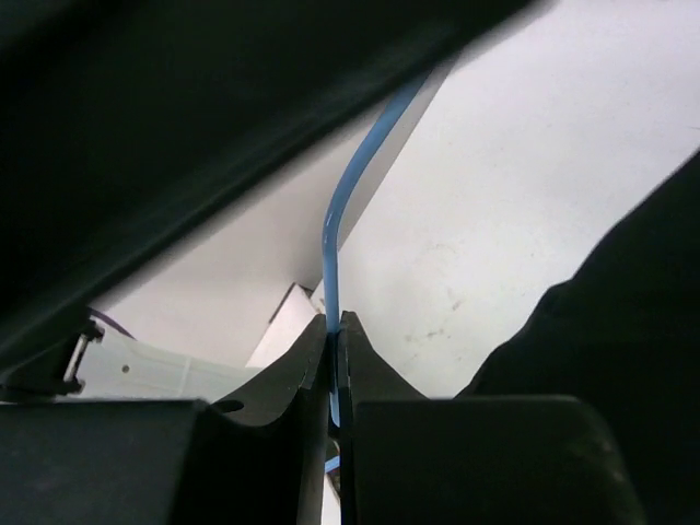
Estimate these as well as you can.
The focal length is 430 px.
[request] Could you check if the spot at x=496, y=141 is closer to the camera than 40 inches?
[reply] yep
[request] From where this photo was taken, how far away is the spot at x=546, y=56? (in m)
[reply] It's roughly 0.544 metres from the lens.
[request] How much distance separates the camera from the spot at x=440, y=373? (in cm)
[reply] I'd say 49.9 centimetres.
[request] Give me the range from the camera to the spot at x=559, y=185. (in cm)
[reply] Maybe 46.6 centimetres.
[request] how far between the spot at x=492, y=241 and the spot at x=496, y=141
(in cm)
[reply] It's about 14.3 centimetres.
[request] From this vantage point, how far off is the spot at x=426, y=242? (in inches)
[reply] That's 23.4 inches.
